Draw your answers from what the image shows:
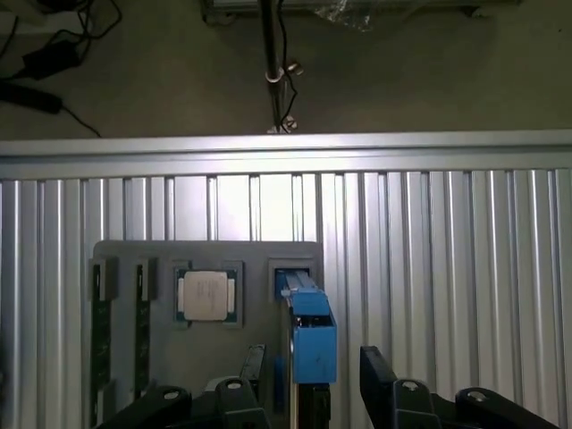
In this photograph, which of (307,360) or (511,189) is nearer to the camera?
(307,360)

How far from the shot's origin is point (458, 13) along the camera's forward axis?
1.181 meters

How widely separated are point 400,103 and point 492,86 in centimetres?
32.2

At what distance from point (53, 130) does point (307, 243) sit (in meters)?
1.182

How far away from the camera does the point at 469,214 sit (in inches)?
12.85

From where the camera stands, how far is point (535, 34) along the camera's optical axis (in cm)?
118.4

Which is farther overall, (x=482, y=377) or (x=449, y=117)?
(x=449, y=117)

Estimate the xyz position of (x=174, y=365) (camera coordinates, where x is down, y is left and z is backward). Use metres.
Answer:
(0.131, 0.099, -0.312)

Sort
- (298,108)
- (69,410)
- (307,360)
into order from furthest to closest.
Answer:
(298,108)
(69,410)
(307,360)

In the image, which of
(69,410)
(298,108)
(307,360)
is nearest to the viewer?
(307,360)

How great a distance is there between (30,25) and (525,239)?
4.935ft

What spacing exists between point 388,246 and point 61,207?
0.303 metres

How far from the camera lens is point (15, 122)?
3.762 feet

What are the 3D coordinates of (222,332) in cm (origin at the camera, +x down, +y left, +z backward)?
(10.2, 5.6, -31.3)

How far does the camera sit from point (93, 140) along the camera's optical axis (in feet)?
1.061

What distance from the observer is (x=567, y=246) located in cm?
32.6

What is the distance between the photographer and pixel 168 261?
31.6 centimetres

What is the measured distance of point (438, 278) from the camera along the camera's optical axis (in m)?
0.322

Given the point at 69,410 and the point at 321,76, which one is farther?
the point at 321,76

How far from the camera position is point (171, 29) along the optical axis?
1.167 meters

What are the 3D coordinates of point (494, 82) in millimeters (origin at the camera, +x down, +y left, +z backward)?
(-455, -700, -1165)

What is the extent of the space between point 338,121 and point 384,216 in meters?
0.876

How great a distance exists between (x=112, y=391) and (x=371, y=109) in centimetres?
107.2
